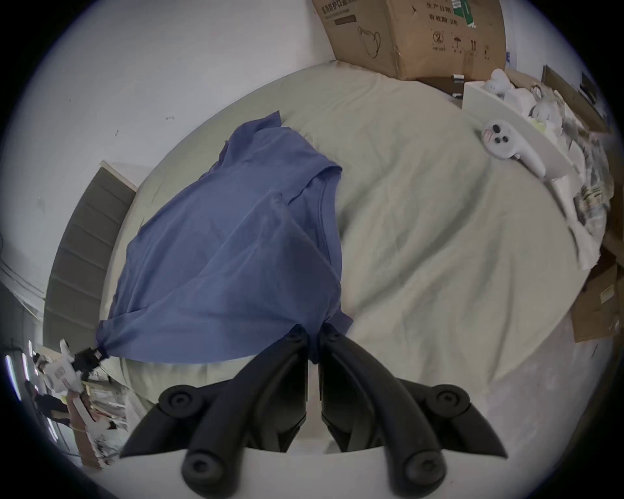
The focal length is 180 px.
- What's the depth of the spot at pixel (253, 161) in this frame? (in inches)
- 11.7 in
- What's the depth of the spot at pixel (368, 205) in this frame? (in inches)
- 7.8 in
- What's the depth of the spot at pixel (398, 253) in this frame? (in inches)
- 6.6 in
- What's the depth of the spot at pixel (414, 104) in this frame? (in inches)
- 10.0 in
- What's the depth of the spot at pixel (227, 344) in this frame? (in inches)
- 7.3 in
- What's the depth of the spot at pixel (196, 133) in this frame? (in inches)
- 26.6 in
